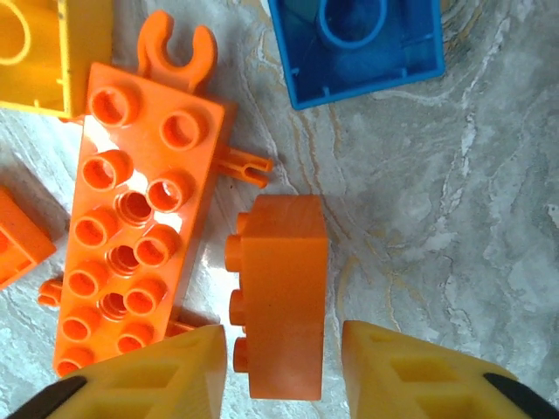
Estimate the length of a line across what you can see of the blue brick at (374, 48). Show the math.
Physical size ≈ 3.2 cm
Opposite edges: (281, 55), (442, 43)
Size in pixels = sqrt((442 - 281)^2 + (55 - 43)^2) = 161 px
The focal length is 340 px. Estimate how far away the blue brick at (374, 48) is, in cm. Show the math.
Distance = focal length * physical size / size in pixels = 340 * 3.2 / 161 = 6.8 cm
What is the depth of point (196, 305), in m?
0.119
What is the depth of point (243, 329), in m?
0.120
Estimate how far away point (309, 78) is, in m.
0.089
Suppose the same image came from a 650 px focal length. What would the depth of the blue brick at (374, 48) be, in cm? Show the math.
Distance = focal length * physical size / size in pixels = 650 * 3.2 / 161 = 12.9 cm
